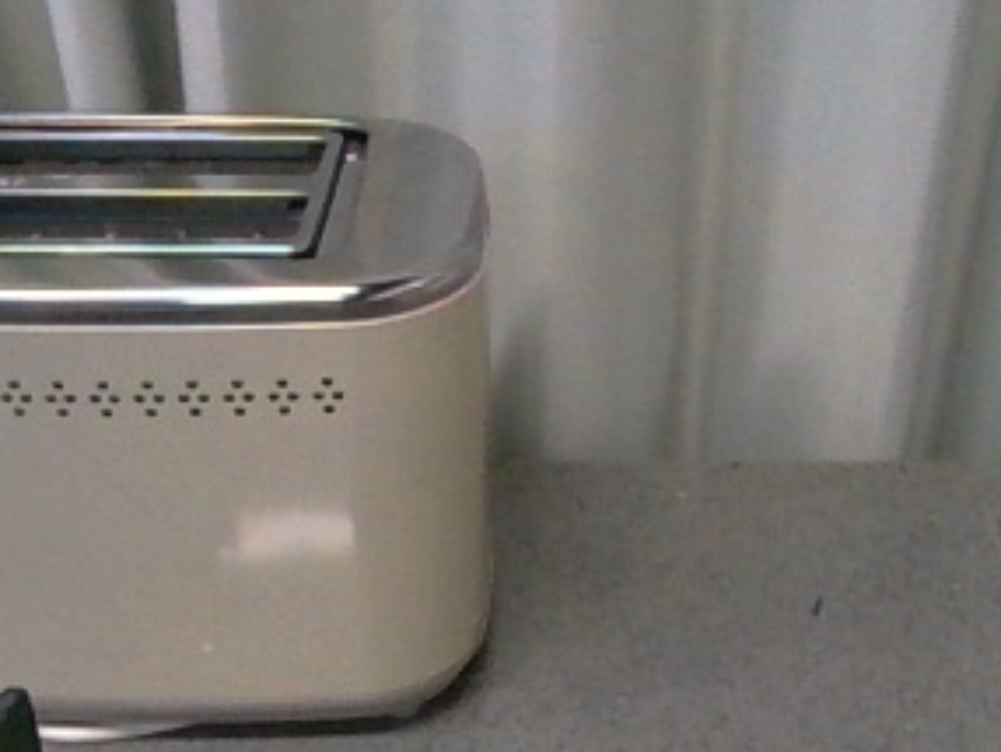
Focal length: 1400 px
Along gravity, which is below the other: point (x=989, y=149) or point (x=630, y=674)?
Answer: Point (x=630, y=674).
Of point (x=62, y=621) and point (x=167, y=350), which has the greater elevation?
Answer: Point (x=167, y=350).
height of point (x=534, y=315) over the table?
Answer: Approximately 70 mm.
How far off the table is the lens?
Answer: Approximately 354 mm.
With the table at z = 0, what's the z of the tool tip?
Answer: Approximately 284 mm.
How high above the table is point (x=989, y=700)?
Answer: Approximately 0 mm.
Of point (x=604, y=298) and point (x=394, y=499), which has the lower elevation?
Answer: Point (x=604, y=298).
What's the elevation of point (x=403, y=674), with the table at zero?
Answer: Approximately 31 mm.
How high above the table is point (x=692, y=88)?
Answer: Approximately 168 mm.
